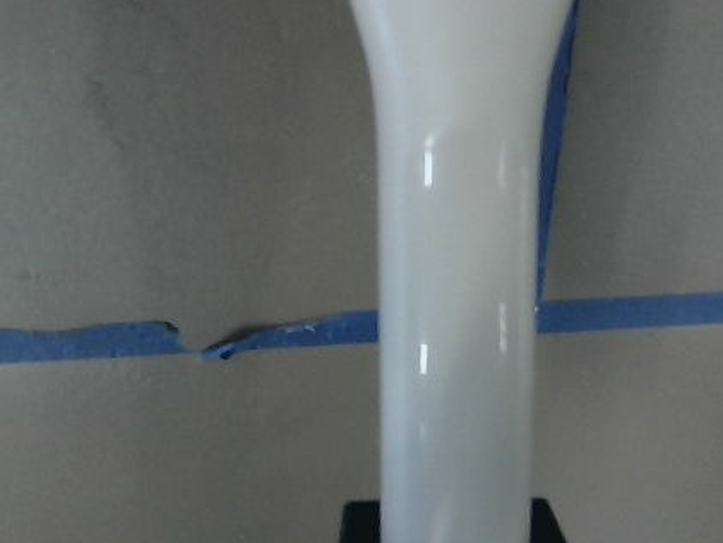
The spot at (444, 43) lies at roughly 4.1 inches from the camera.
The spot at (573, 163) lies at roughly 6.9 inches from the camera.
The spot at (468, 180) lies at roughly 4.3 inches from the camera.
The spot at (286, 389) lies at roughly 8.0 inches from the camera.
The spot at (208, 324) lies at roughly 7.5 inches from the camera.
The spot at (434, 535) lies at roughly 4.9 inches from the camera.
From the lens, the spot at (170, 184) is about 6.8 inches away.
